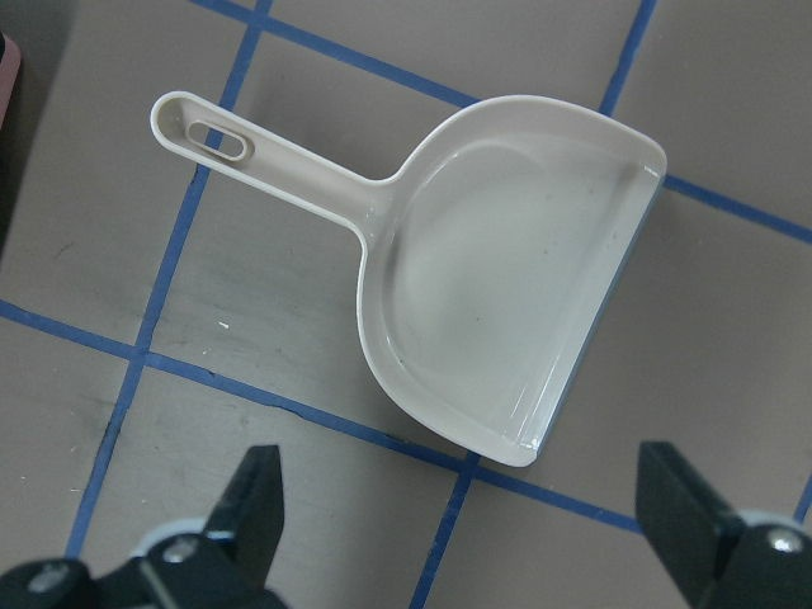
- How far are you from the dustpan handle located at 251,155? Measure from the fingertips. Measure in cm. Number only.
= 22.8
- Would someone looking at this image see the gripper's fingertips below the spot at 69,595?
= no
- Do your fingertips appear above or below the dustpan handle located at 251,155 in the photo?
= below
